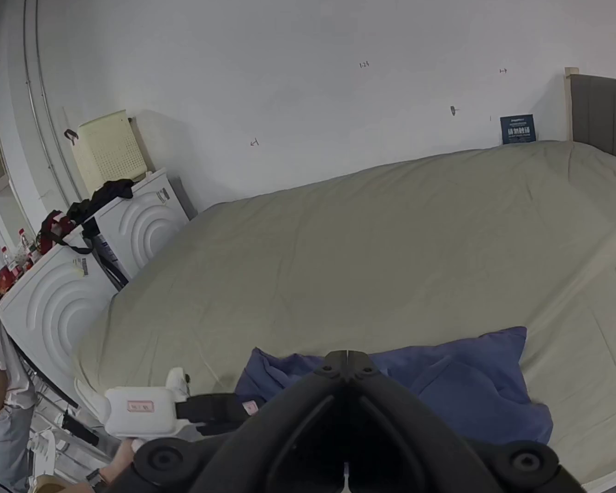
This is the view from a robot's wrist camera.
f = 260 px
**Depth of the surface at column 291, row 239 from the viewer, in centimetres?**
77.7 centimetres

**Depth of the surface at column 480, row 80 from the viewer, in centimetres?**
80.5 centimetres

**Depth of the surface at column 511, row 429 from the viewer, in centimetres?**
16.4 centimetres

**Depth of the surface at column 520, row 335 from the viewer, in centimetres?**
25.6 centimetres

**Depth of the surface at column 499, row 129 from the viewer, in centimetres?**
88.8 centimetres

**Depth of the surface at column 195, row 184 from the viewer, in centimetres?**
157.1 centimetres

